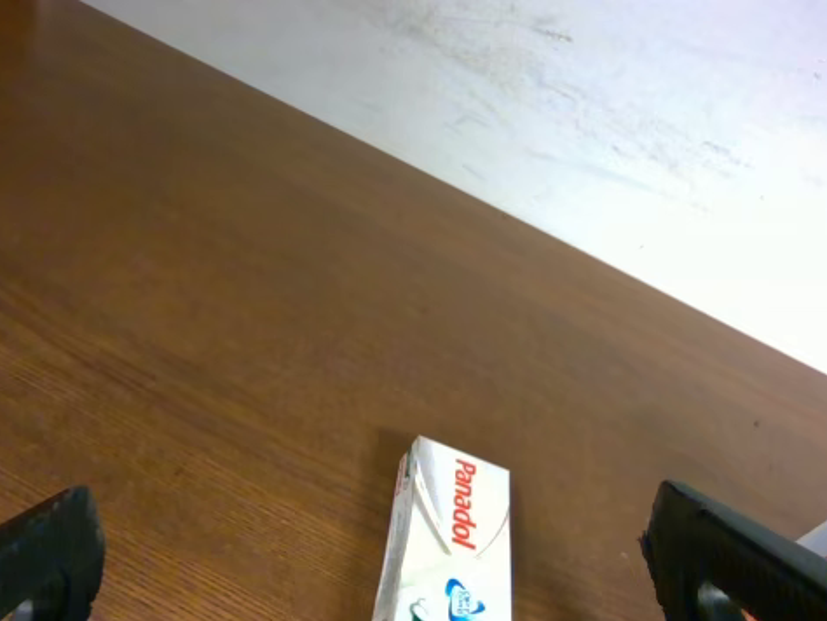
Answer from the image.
**Question:** What's the left-right, up-down, front-back correction to get the jaws on the box at pixel (445, 566)? Reply in plain English.
**Answer:** That's 27 mm right, 123 mm down and 93 mm forward.

